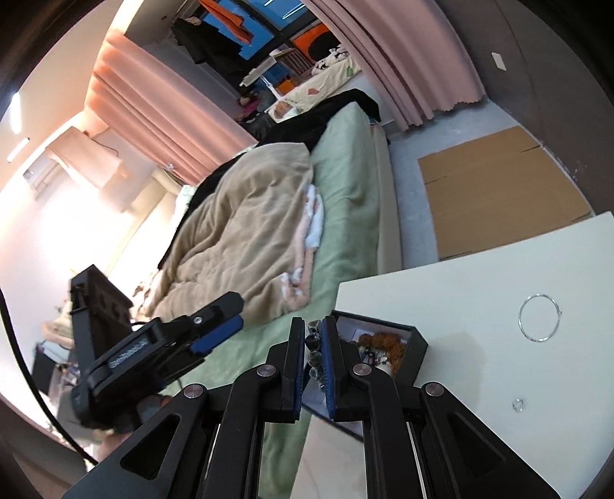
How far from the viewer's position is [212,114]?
1.424 m

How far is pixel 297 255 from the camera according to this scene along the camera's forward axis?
0.447 meters

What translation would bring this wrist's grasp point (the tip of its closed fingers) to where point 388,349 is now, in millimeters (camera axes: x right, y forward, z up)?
(80, 95, -51)

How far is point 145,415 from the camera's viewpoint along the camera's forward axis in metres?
0.114

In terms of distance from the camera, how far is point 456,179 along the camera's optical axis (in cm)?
85.6

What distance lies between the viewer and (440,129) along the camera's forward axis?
1104mm

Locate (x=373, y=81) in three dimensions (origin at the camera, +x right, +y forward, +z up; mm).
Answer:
(367, 1029, 1057)

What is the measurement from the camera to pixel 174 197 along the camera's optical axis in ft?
6.709

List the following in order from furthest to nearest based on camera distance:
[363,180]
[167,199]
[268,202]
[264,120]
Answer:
[167,199] > [264,120] > [363,180] > [268,202]

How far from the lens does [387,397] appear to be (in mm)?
63

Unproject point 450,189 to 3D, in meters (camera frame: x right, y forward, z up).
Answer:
(0.601, 0.852, 0.319)

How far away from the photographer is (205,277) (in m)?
0.632

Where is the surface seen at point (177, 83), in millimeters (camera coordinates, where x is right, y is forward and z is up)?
(-1017, 1198, 1387)

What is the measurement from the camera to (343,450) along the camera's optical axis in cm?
20.3

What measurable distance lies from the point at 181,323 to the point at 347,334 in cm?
19.4

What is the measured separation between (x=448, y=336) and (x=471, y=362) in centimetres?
4.0

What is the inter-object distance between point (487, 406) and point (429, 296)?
0.482ft

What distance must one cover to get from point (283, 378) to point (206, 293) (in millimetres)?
500

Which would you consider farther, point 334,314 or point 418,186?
point 418,186

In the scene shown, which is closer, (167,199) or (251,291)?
(251,291)

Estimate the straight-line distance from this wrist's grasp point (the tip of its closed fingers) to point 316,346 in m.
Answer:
0.010

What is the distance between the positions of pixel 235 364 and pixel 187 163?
206.9 cm

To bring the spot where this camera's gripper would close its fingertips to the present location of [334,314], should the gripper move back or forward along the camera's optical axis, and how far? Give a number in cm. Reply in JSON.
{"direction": "forward", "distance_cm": 13.2}

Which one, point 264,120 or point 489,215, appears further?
point 264,120

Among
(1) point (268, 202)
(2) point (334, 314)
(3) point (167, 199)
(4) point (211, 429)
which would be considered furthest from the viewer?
(3) point (167, 199)

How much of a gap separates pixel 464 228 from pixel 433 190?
0.911 feet

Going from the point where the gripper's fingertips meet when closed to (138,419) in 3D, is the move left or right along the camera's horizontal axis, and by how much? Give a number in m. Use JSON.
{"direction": "left", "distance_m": 0.124}
